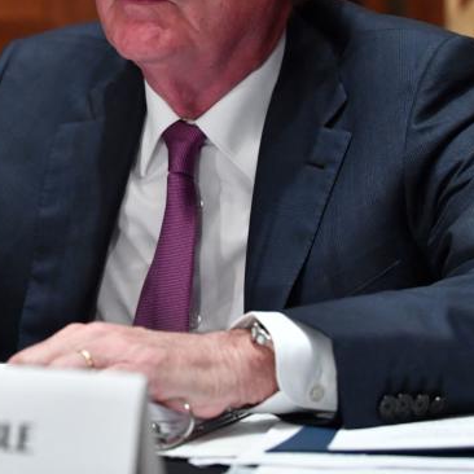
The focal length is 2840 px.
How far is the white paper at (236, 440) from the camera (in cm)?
169.2
